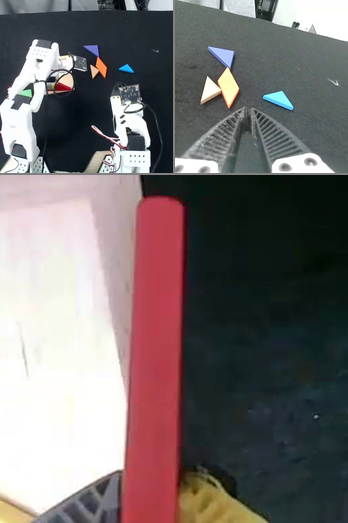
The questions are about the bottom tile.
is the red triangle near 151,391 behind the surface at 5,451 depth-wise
No
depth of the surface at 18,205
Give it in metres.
Approx. 0.127 metres
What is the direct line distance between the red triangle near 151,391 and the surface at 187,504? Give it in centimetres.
Approx. 2.4 centimetres
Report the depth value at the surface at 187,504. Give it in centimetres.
Approx. 11.4 centimetres
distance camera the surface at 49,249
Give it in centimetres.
Approx. 13.1 centimetres
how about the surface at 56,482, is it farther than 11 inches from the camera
No
